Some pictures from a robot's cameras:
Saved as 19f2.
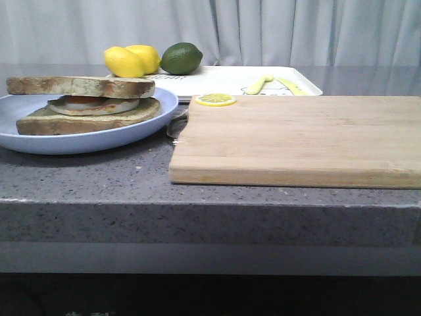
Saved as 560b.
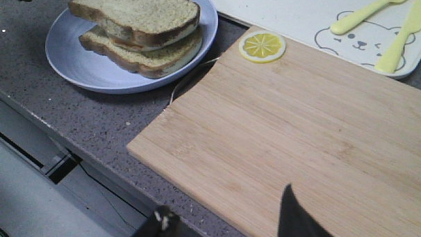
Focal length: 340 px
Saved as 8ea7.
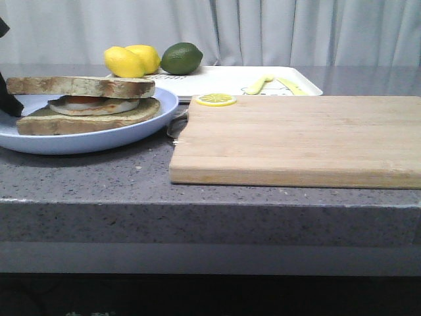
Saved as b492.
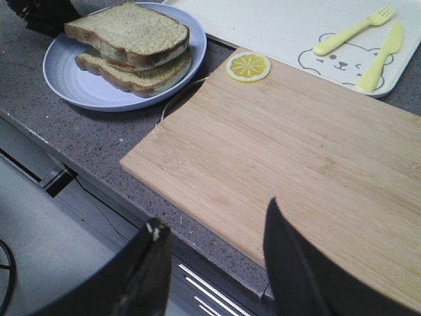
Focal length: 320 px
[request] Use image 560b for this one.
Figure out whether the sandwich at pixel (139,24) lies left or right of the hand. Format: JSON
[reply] {"result": "left"}
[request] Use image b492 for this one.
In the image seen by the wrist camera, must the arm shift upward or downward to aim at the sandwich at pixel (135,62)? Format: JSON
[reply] {"result": "up"}
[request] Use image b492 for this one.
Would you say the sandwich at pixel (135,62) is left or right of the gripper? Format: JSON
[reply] {"result": "left"}
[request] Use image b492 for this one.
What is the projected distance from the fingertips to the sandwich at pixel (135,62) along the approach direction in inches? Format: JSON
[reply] {"result_in": 11.9}
